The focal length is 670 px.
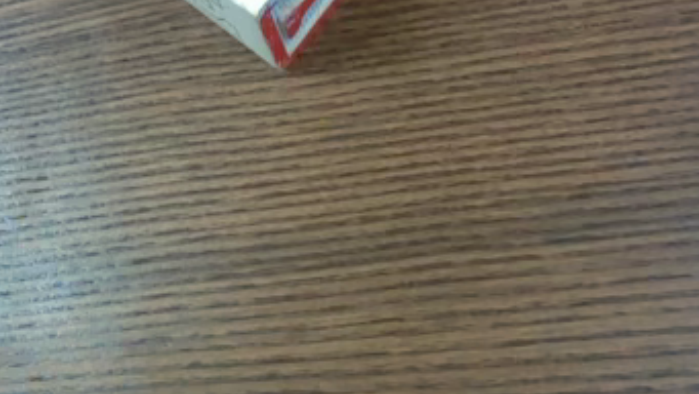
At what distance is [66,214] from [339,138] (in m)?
0.05

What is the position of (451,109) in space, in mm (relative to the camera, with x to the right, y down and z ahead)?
(17, -15, 122)

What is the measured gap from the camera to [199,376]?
0.393 feet

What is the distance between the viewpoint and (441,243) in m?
0.12

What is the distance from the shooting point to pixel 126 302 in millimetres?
121

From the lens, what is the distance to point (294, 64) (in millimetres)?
123

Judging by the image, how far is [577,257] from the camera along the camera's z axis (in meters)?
0.12

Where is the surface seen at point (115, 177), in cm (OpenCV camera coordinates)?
(-4.5, -0.4, 12.3)

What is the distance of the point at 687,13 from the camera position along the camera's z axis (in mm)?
121

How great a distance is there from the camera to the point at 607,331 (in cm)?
11.8

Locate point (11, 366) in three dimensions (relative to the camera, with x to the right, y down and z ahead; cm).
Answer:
(-6.7, 3.3, 12.1)

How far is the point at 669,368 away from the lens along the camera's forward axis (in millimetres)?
117

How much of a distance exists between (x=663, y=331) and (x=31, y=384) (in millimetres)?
115

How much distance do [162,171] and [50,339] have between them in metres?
0.04

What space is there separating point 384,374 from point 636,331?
0.04m

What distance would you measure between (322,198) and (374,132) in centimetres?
1.5

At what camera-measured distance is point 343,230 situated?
121mm
